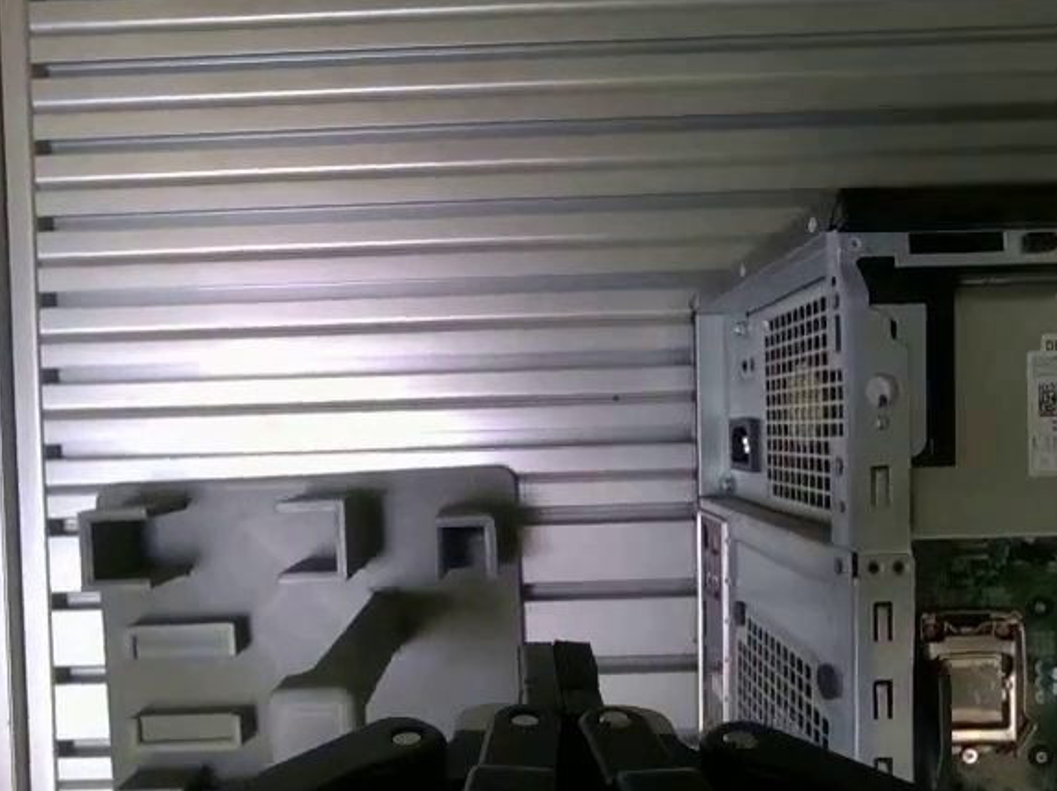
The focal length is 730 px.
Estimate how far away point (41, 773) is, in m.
0.383
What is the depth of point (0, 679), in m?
0.382
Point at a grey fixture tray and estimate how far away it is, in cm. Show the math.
Pixel: (286, 613)
Edges: (107, 653), (520, 629)
Apparent size = sqrt((520 - 107)^2 + (653 - 629)^2) = 414 px
Real size: about 21.3 cm
Distance from the camera = focal length * real size / apparent size = 730 * 21.3 / 414 = 37.6 cm
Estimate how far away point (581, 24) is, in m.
0.363
